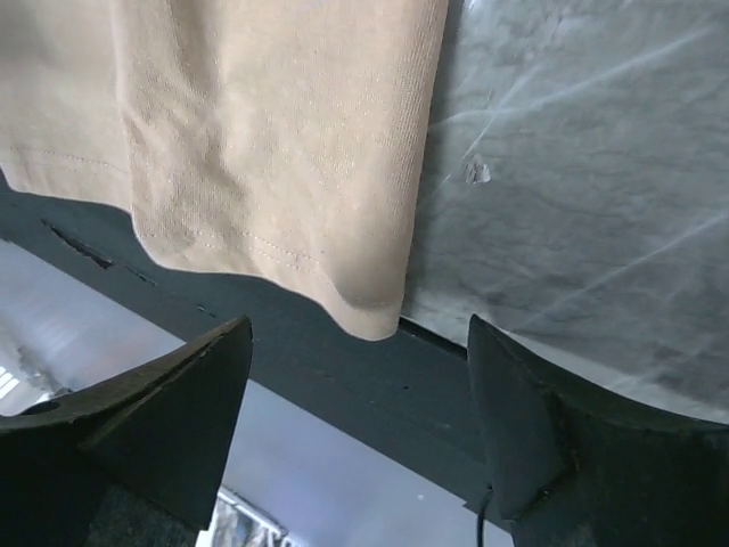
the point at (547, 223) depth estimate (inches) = 5
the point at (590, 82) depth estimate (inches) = 4
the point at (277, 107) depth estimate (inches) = 5
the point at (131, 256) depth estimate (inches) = 10
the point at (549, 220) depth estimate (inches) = 5
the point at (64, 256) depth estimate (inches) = 12
